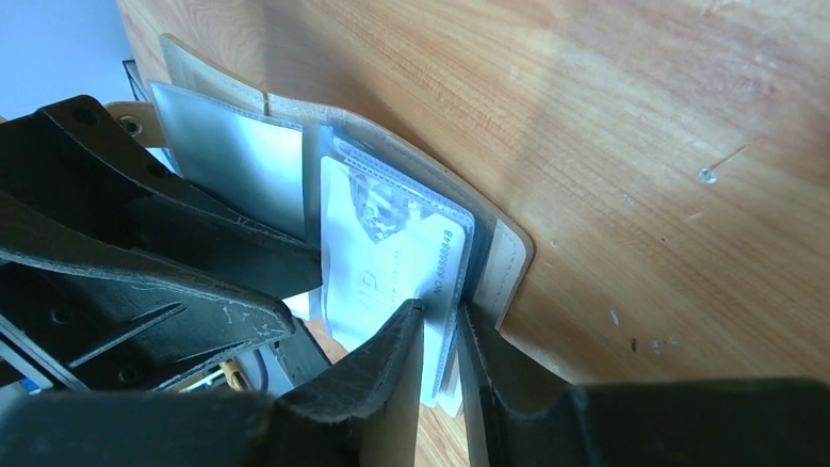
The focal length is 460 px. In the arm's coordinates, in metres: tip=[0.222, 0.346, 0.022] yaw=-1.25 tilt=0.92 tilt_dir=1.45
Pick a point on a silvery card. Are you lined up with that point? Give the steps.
Silvery card: pixel (388, 268)
Spot straight below the gripper: (433, 306)
Offset right in the image ~ -0.016 m
Offset up in the image ~ 0.010 m
Image right, in the arm's axes = (cos(yaw), sin(yaw)) = (cos(-1.25), sin(-1.25)) = (0.315, -0.949)
Image up, in the arm's axes = (-sin(yaw), cos(yaw)) = (0.949, 0.315)
Move = offset right * image right + offset up * image up = -0.016 * (0.315, -0.949) + 0.010 * (0.949, 0.315) = (0.004, 0.018) m
Goal = tip + move = (0.222, 0.346) + (0.004, 0.018) = (0.226, 0.364) m
Distance to move = sqrt(0.004**2 + 0.018**2) = 0.018 m
Lined up (within 0.02 m)? 0.018 < 0.02, so yes
